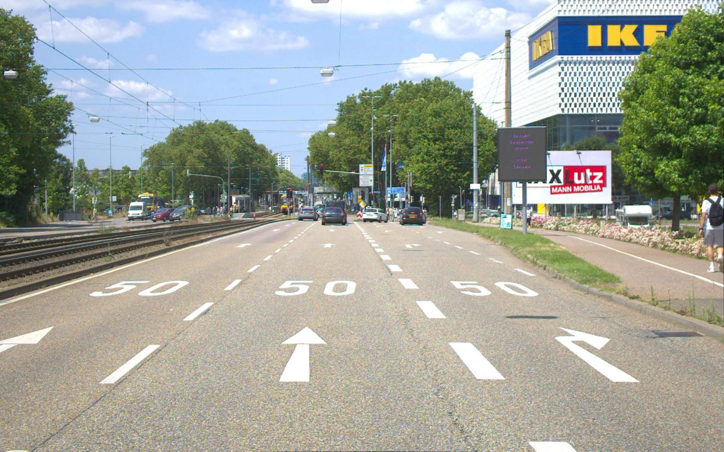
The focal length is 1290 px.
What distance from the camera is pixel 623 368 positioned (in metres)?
12.6

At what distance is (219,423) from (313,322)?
7784 mm

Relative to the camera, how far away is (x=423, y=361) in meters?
13.1

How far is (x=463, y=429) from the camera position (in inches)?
359

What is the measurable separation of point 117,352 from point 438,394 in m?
4.45

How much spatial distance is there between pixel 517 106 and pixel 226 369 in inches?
2521

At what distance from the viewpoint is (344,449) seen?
27.7 ft

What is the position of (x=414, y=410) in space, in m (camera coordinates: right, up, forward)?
(0.42, -1.44, 9.92)

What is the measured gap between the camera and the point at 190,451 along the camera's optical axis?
27.3 feet

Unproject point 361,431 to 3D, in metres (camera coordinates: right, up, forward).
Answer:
(0.01, -1.46, 9.07)

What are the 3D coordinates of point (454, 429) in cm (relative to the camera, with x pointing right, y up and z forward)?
(68, -148, 924)

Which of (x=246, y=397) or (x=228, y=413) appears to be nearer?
(x=228, y=413)

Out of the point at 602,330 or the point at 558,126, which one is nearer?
the point at 602,330

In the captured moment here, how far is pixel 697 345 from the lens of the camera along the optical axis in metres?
14.8

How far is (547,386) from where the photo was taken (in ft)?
37.4

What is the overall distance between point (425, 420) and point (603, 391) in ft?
7.18

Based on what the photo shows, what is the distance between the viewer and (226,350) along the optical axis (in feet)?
46.3

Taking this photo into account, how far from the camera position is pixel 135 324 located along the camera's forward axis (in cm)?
1705

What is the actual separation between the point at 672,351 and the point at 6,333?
799 centimetres

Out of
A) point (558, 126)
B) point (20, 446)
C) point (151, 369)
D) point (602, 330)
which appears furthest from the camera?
point (558, 126)

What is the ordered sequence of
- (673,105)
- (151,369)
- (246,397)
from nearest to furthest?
1. (246,397)
2. (151,369)
3. (673,105)

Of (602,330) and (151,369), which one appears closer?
(151,369)

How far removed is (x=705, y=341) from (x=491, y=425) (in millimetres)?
6627
